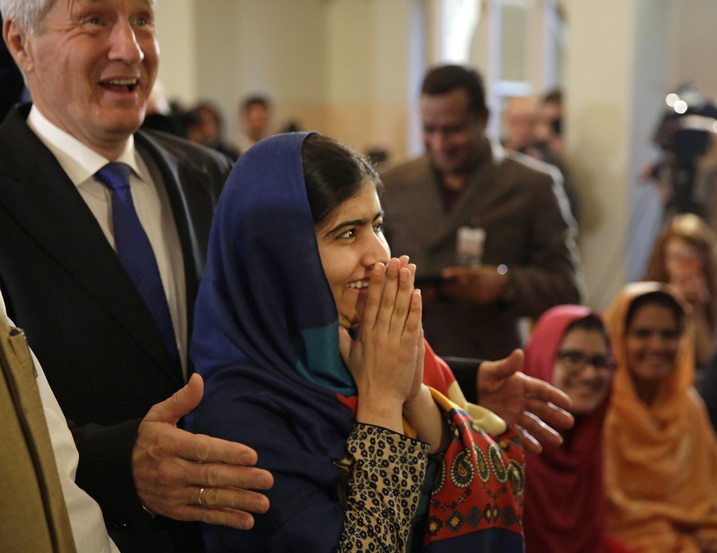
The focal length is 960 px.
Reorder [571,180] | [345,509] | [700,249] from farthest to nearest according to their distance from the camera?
[571,180], [700,249], [345,509]

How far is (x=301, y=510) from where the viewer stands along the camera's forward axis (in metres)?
1.43

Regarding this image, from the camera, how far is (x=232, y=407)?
58.6 inches

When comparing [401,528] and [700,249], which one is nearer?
[401,528]

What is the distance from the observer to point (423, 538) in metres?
1.58

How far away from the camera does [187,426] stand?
5.13 ft

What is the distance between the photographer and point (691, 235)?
457cm

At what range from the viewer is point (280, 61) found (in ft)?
34.6

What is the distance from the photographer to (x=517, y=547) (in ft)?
5.29

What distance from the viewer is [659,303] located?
3539 mm

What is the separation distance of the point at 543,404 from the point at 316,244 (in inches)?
24.2

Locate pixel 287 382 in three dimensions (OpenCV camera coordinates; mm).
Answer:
(-114, 169, 1526)

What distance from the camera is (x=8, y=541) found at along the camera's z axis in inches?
47.4

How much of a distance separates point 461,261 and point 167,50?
7236mm

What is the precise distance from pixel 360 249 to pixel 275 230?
147 millimetres

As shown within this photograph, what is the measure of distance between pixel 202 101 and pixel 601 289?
484 cm

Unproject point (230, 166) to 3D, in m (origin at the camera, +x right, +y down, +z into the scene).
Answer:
(-0.29, -0.25, 2.19)

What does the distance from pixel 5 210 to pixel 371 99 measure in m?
8.60

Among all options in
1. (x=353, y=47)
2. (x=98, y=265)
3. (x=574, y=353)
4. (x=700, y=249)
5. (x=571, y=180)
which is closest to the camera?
(x=98, y=265)

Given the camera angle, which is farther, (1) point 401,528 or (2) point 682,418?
(2) point 682,418

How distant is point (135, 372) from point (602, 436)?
1866 millimetres

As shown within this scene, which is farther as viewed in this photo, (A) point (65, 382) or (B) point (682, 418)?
(B) point (682, 418)

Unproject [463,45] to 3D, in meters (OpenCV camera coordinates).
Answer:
(1.00, -2.20, 9.14)
